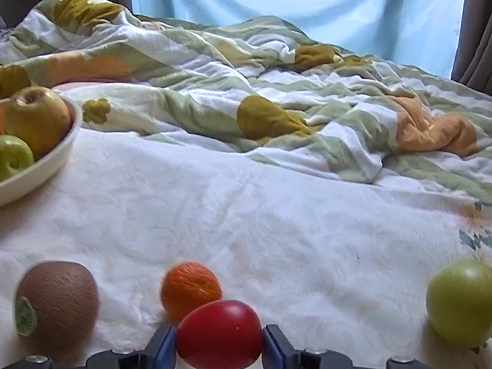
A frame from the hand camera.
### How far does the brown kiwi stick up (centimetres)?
Approx. 3.9 centimeters

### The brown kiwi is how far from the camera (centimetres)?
Approx. 19.9 centimeters

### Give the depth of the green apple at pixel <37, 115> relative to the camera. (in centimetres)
Approx. 32.9 centimeters

